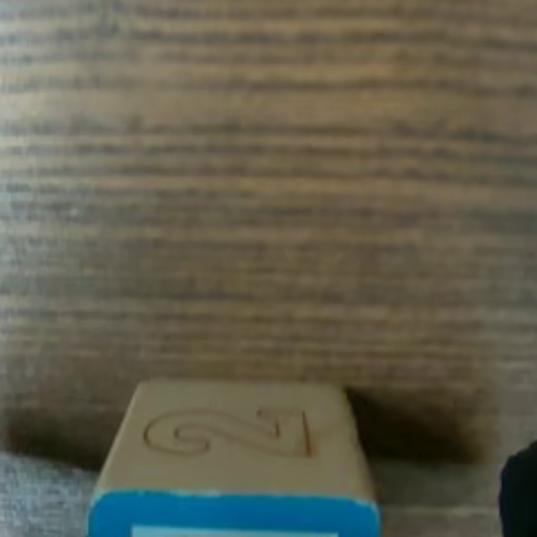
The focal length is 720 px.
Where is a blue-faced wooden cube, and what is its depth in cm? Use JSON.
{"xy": [233, 513], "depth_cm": 7.4}
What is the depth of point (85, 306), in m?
0.103
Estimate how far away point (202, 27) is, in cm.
9.6
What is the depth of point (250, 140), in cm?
9.8
